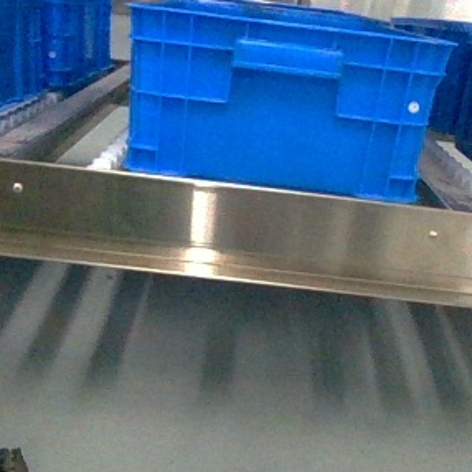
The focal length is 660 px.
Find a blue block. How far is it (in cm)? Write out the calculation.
Position in the image: (230, 73)
Edge pixels: (132, 78), (429, 114)
Size in the image = √((429 − 132)² + (114 − 78)²) = 299 px
Real size ≈ 29.5 cm
Distance = focal length × real size ÷ size in the image = 660 × 29.5 ÷ 299 = 65.1 cm
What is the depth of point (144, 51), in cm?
63.3
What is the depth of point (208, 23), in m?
0.61
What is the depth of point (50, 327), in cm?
103.6
